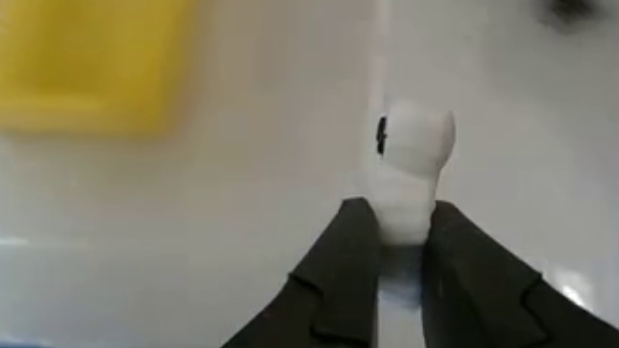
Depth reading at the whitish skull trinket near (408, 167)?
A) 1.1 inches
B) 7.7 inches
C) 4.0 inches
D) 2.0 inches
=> C
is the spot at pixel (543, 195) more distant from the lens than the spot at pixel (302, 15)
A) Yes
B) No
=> B
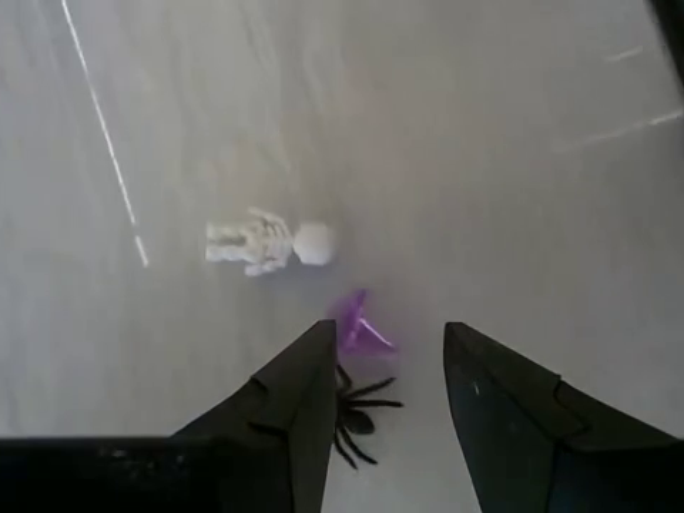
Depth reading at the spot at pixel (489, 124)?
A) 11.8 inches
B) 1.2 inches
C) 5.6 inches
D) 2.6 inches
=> C
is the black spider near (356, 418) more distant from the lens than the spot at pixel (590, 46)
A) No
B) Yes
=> A
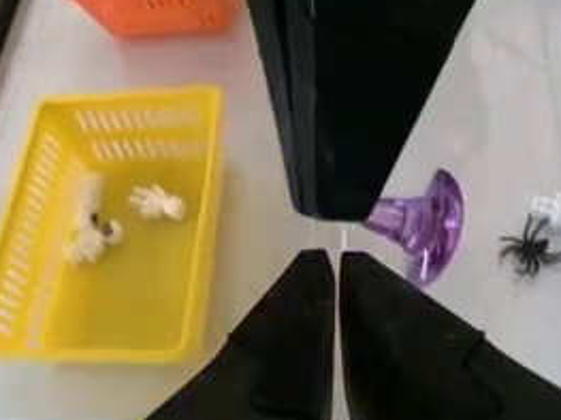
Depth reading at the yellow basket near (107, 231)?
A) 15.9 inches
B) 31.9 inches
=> A
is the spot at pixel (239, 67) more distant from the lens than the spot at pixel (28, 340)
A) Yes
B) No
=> A
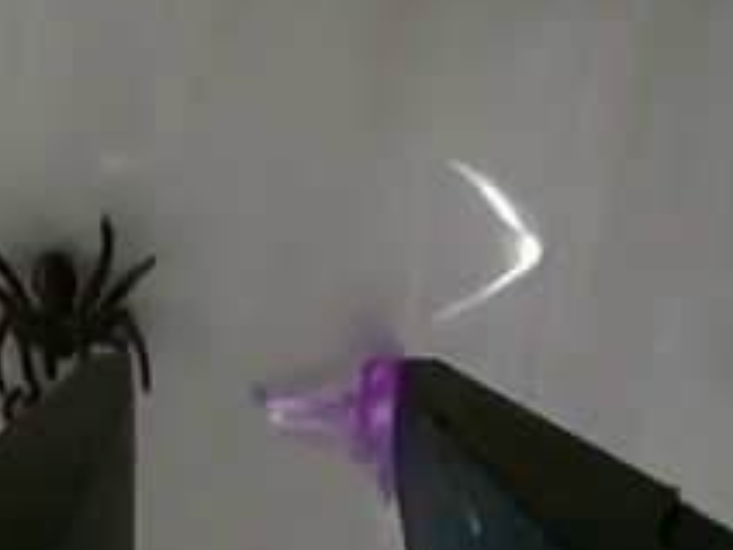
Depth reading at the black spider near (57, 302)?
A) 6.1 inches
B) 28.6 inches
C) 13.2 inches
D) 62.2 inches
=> A
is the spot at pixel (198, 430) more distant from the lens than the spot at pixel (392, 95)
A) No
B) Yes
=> B
